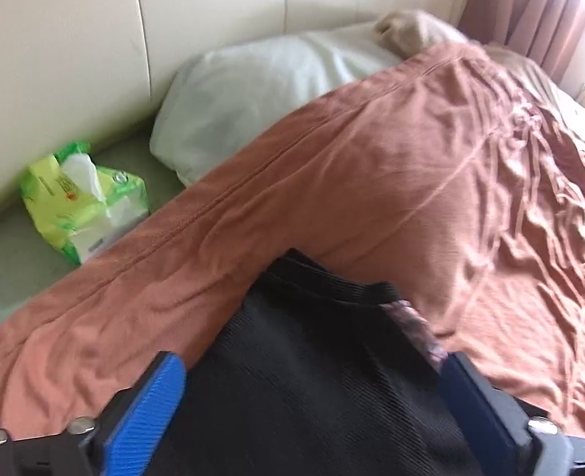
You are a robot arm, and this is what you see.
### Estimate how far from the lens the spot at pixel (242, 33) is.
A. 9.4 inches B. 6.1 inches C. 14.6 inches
C. 14.6 inches

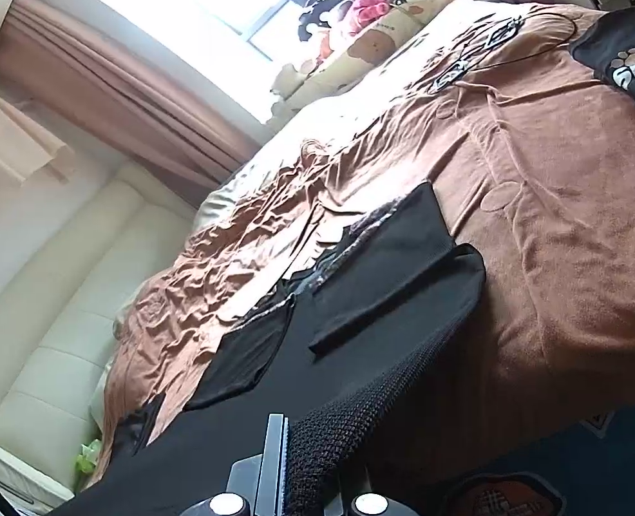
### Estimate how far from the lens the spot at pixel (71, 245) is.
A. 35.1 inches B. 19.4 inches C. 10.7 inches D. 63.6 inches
D. 63.6 inches

